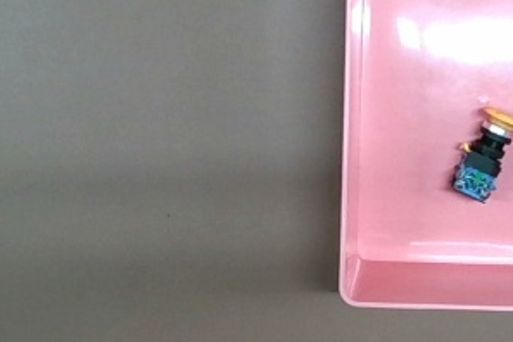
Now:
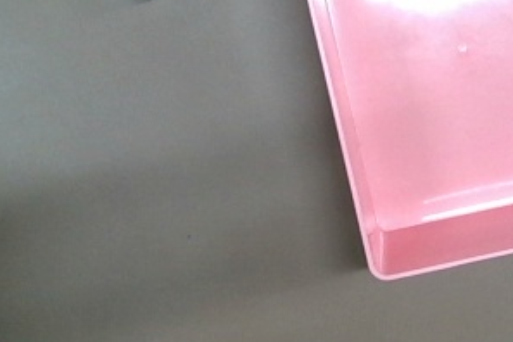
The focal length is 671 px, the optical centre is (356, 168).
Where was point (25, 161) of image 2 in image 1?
[26, 100]
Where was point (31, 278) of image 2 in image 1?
[0, 218]
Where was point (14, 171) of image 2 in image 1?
[13, 108]
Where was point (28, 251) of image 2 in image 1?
[5, 190]
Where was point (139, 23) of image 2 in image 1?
out of view
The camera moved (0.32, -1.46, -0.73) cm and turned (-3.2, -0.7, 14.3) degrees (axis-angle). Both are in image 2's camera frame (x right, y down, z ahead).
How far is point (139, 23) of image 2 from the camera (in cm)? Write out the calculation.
In image 1: out of view, so can't triangulate
Estimated depth ~ 59.6 cm
